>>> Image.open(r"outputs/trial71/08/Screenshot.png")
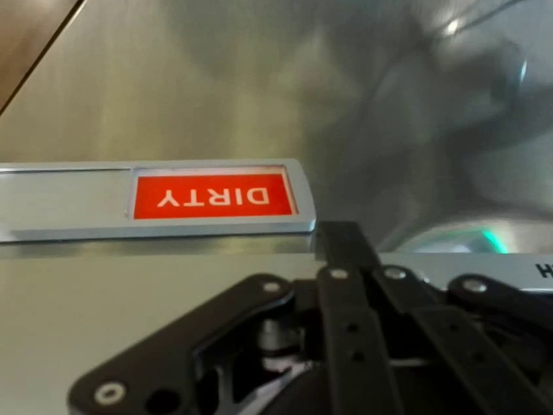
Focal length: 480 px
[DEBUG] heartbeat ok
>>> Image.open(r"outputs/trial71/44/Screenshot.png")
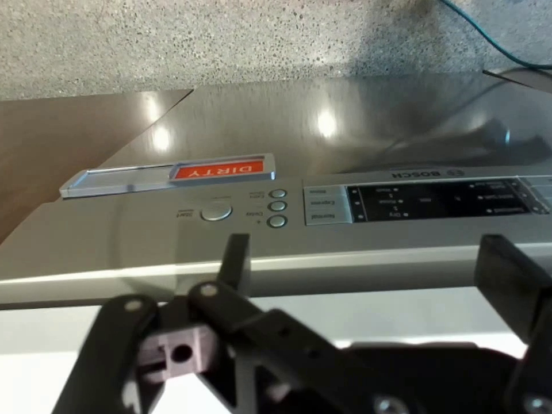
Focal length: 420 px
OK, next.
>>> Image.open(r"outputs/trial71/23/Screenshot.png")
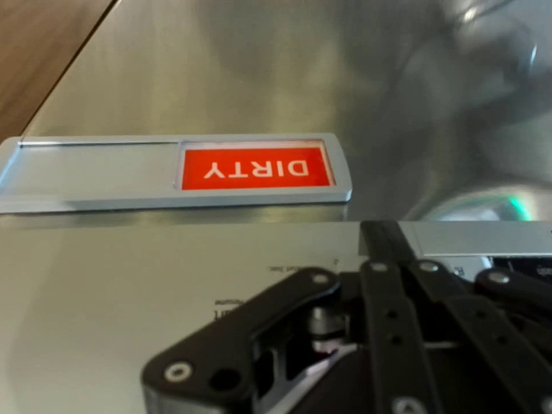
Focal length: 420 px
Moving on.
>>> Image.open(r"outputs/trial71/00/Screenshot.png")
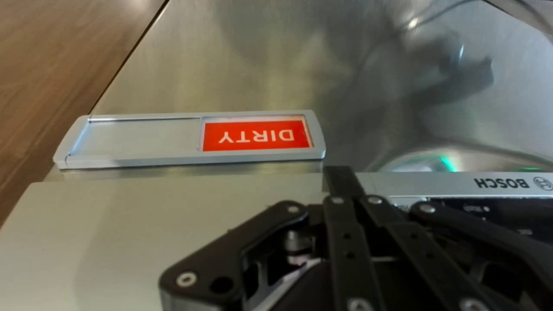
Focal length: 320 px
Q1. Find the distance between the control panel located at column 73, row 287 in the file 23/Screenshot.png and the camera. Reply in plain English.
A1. Around 16.8 cm.

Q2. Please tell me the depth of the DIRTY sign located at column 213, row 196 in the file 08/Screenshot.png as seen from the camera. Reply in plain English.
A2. I'd say 23.5 cm.

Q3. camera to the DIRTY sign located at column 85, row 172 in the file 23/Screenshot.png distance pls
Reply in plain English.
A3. That's 21.5 cm.

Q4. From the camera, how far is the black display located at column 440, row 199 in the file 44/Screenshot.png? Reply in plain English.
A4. Approximately 27.8 cm.

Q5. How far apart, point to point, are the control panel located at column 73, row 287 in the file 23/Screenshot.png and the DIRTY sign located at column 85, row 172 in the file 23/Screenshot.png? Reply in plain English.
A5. About 6.9 cm, straight-line.

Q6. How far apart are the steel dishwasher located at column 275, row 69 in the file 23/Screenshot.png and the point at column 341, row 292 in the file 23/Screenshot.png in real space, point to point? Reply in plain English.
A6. 24.3 cm or so.

